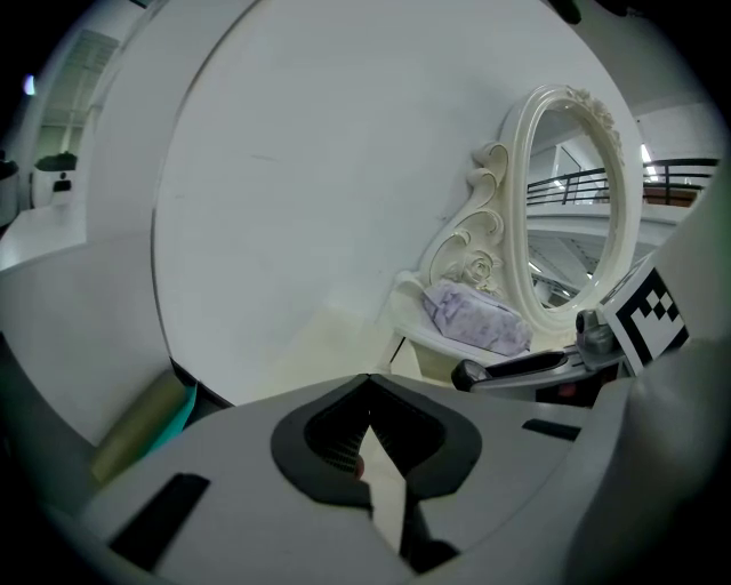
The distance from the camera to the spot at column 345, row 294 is 35.0 cm.
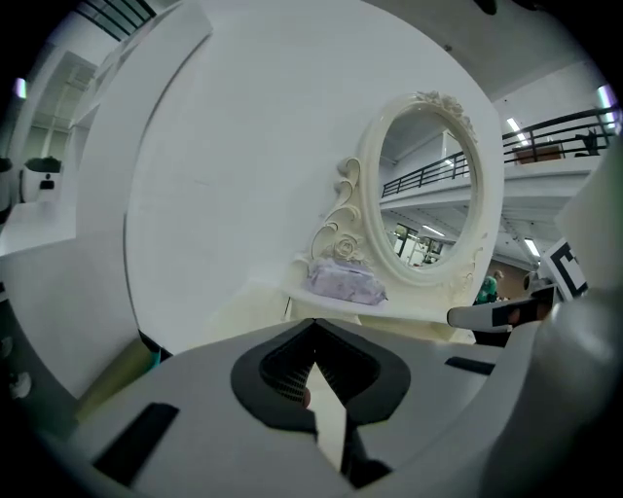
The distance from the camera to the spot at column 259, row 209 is 39.1 cm.
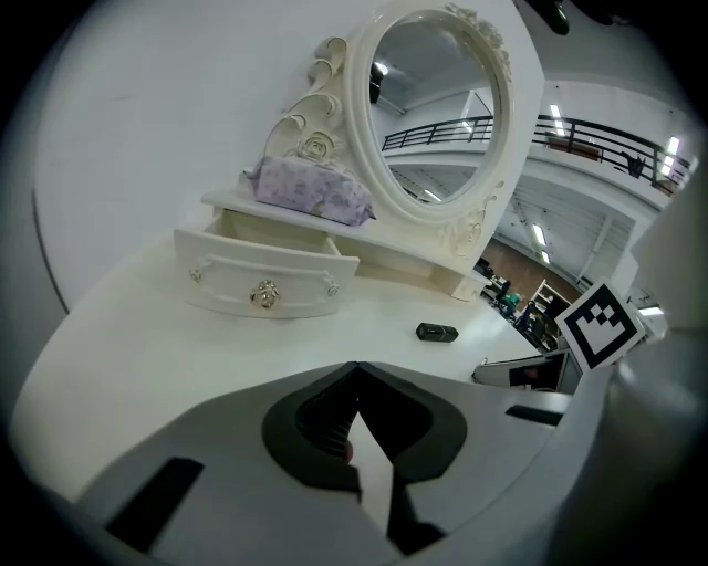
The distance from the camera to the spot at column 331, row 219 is 22.2 cm.
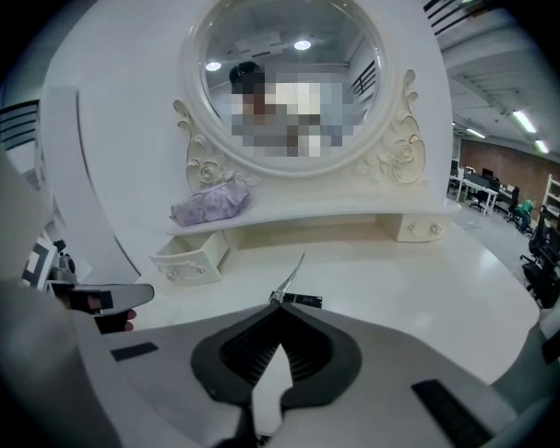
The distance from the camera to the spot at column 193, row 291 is 22.8 cm.
